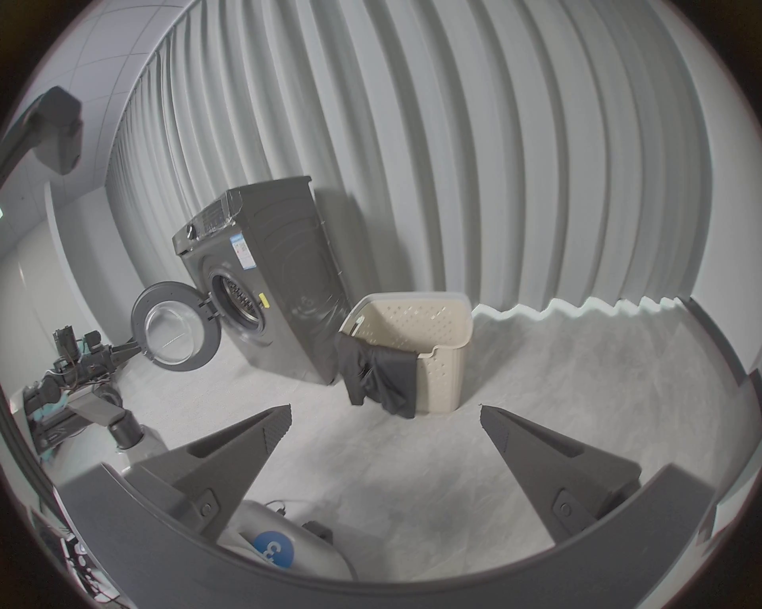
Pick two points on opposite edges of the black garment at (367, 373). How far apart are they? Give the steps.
Physical size ≈ 22.8 cm
Edge pixels: (338, 366), (416, 386)
Apparent size = √((416 − 338)² + (386 − 366)²) = 81 px
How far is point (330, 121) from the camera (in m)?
0.733
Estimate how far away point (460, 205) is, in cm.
77.0
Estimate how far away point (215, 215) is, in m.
0.490
